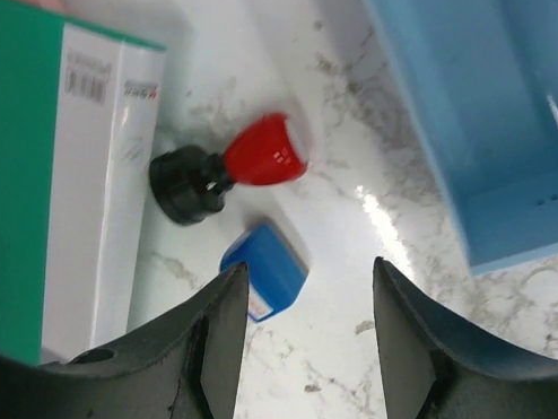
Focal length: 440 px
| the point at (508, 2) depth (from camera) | 190 mm |
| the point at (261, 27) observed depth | 227 mm |
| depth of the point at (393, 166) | 230 mm |
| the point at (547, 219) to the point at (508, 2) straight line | 101 mm |
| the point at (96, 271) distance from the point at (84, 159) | 61 mm |
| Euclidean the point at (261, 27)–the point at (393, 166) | 98 mm |
